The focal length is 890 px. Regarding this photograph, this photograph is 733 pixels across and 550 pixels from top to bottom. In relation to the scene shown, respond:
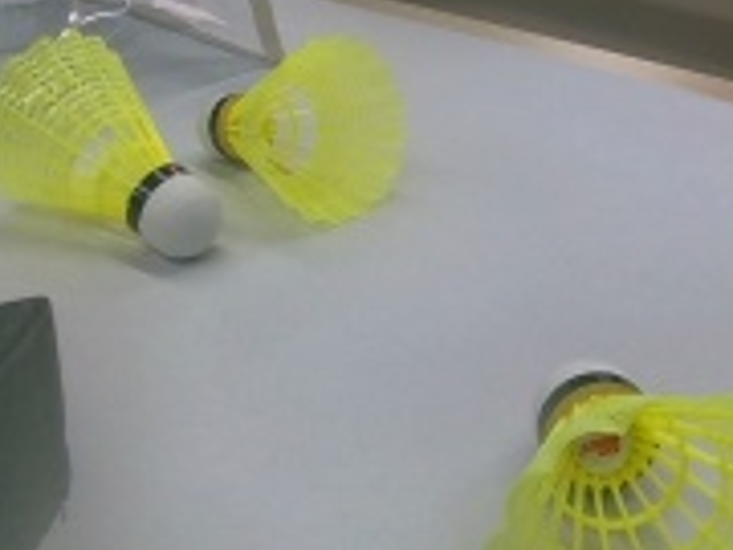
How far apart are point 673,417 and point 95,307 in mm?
168

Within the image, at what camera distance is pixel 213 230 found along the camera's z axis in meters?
0.285

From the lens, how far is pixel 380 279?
28.0cm

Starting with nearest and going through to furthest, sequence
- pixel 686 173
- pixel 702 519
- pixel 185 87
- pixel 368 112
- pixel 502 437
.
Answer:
pixel 702 519 → pixel 502 437 → pixel 368 112 → pixel 686 173 → pixel 185 87

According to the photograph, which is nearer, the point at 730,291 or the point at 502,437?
the point at 502,437

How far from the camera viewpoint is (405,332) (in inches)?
10.06

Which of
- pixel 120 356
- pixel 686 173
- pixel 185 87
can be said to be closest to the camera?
pixel 120 356

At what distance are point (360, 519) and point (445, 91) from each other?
27.9cm

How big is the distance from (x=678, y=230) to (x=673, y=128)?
10.3 cm

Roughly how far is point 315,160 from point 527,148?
10.0 cm

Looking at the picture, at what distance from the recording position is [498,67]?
464 millimetres

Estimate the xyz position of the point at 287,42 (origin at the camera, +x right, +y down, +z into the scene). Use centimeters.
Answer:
(-4.4, -13.0, 49.6)

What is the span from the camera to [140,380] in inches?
9.19

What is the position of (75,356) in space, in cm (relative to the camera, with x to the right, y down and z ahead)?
(-7.9, 2.2, 24.2)

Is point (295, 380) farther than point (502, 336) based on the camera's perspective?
No

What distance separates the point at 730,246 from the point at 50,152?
22.9cm

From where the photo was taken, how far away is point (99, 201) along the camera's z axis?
286 mm

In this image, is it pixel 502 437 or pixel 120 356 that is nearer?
pixel 502 437

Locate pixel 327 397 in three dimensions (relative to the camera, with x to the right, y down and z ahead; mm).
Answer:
(-10, 32, 229)

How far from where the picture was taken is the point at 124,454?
20.9cm

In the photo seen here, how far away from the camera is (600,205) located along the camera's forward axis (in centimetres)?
33.0

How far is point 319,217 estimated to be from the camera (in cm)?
31.1

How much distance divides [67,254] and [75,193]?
0.79 inches
